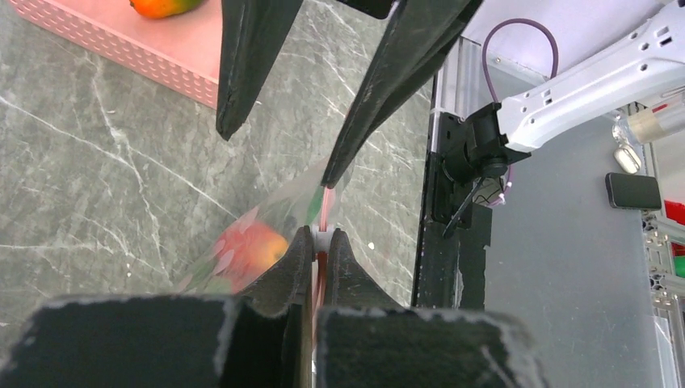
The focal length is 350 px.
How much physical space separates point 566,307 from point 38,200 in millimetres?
771

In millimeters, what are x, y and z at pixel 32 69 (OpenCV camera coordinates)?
(-379, -155, 423)

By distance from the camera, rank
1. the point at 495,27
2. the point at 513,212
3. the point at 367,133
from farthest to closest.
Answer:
the point at 495,27, the point at 513,212, the point at 367,133

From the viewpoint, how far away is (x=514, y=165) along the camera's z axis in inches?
25.10

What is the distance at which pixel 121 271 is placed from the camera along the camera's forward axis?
0.394 metres

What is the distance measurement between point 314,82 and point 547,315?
53.4cm

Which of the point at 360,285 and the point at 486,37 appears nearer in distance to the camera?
the point at 360,285

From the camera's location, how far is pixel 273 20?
12.6 cm

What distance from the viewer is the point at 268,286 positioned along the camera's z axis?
3.36 inches

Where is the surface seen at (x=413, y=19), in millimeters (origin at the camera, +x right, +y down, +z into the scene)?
(21, -51, 101)

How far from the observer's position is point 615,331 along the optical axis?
0.605 m

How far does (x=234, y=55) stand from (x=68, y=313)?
0.101 meters

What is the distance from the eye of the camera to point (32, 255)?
372mm

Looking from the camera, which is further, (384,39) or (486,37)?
(486,37)

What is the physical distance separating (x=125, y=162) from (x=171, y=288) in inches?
6.57

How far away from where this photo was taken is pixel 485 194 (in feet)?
1.929

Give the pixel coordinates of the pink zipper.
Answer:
(325, 202)

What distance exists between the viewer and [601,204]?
2.245ft
